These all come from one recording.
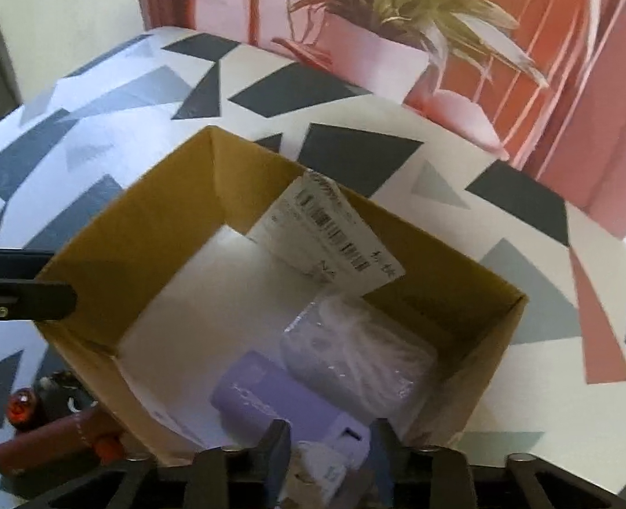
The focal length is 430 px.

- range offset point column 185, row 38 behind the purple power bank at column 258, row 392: 35.2 centimetres
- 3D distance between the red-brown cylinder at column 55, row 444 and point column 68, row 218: 21.2 centimetres
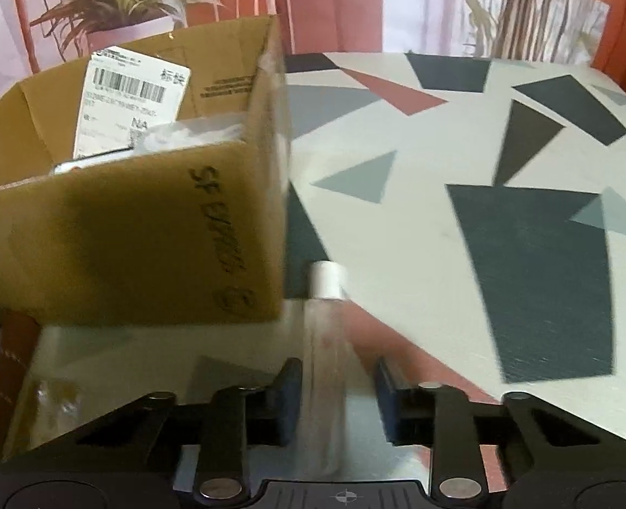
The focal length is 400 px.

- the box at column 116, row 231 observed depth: 14.3 centimetres
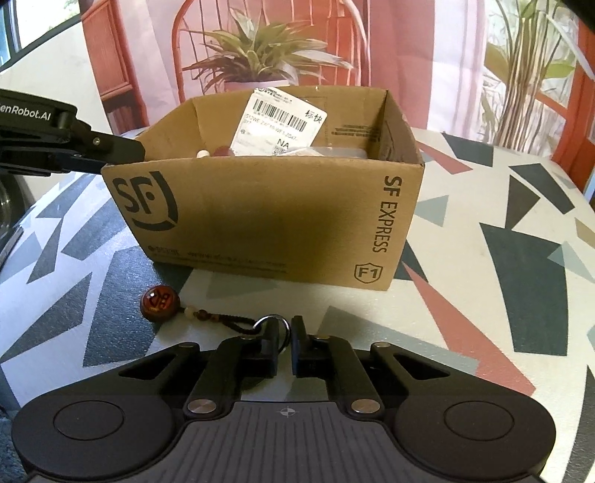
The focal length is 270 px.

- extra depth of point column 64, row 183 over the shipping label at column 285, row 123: 17.4 centimetres
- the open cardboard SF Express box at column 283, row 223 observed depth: 15.9 centimetres
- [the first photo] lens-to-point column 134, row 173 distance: 38.4 centimetres
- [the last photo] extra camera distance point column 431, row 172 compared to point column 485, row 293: 12.9 centimetres
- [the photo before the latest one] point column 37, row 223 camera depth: 13.8 centimetres
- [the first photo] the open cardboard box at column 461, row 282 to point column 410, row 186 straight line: 19.1 centimetres
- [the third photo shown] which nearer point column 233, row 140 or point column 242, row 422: point column 242, row 422
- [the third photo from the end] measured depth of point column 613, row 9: 23.9 centimetres
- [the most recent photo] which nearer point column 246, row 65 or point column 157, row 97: point column 246, row 65
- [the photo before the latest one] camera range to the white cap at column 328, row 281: 20.7 centimetres
